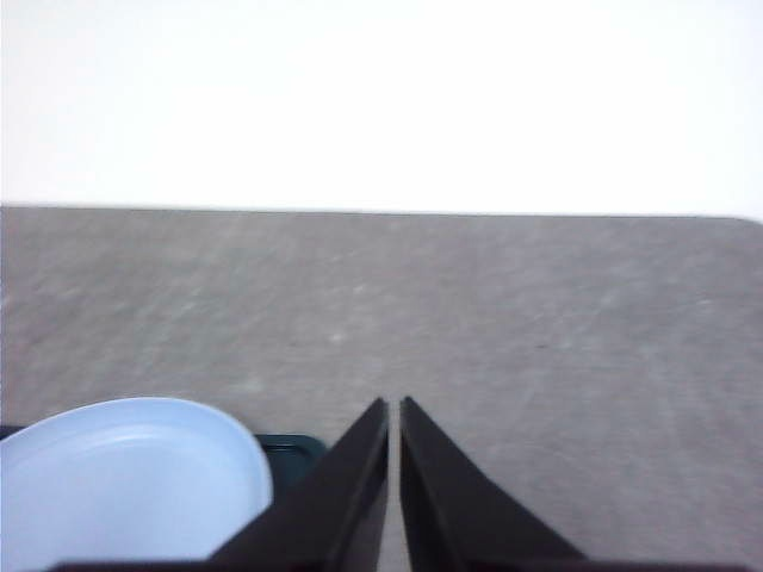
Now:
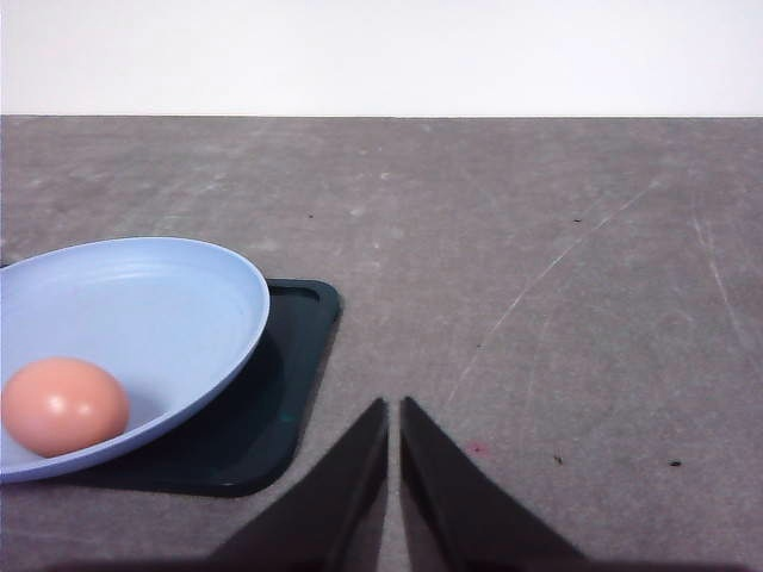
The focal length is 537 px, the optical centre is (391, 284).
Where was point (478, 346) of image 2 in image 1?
hidden
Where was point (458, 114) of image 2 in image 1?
[422, 210]
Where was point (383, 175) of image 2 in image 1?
[358, 289]
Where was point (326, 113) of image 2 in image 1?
[295, 207]
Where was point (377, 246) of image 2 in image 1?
[359, 382]
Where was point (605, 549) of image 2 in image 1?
out of view
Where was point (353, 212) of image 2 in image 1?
[333, 338]
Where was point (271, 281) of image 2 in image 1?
[261, 438]
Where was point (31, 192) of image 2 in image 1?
[2, 315]
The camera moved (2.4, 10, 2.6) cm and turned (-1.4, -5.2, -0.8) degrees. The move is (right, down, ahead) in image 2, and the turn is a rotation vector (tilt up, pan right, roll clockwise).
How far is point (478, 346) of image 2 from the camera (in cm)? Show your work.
Match in image 1: hidden, so can't triangulate
Depth by eye ≈ 31.9 cm
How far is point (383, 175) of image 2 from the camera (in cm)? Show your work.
Match in image 1: (358, 289)
Lens distortion: small
Corrected for the turn = (358, 289) rotated by (1.4, 5.2, 0.8) degrees = (407, 276)
Shift in y = 276 - 175 = 101 px
Pixels from centre = 276 - 284 = -8 px
Depth = (focal length × move down - pixels from centre × move ahead) / shift = (537 × 10 - (-8) × 2.6) / 101 = (5370 - (-20.8)) / 101 = 5390.8 / 101 = 53.4 cm
